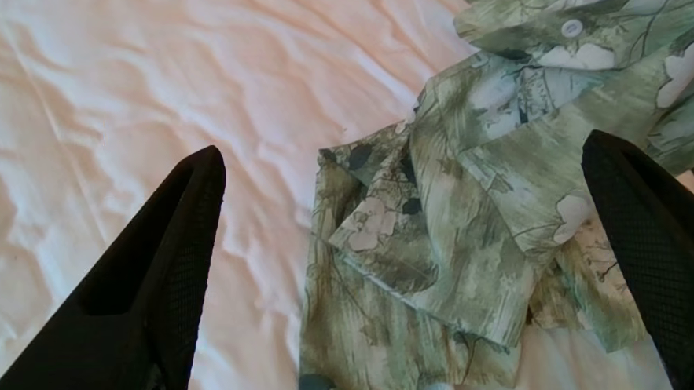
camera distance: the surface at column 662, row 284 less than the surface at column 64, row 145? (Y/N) Y.
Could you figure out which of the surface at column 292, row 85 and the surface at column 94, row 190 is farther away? The surface at column 292, row 85.
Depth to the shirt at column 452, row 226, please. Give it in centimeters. 39.4 centimetres.
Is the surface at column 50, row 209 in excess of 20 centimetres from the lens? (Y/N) Y.
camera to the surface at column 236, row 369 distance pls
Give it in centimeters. 36.6 centimetres.
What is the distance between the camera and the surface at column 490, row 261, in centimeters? 38.9 centimetres.
